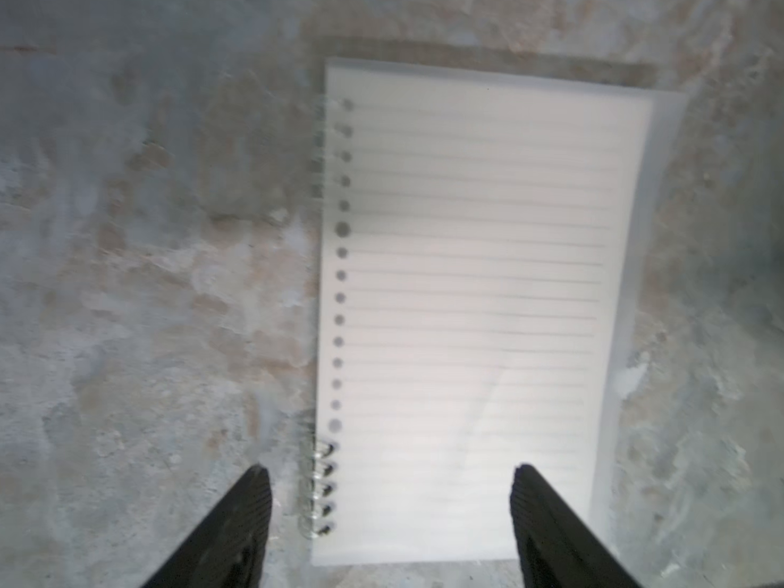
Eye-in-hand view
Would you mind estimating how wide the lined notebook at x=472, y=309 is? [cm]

About 15.6 cm.

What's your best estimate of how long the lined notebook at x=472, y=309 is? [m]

About 0.233 m.

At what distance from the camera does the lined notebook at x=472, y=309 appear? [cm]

About 17.4 cm.

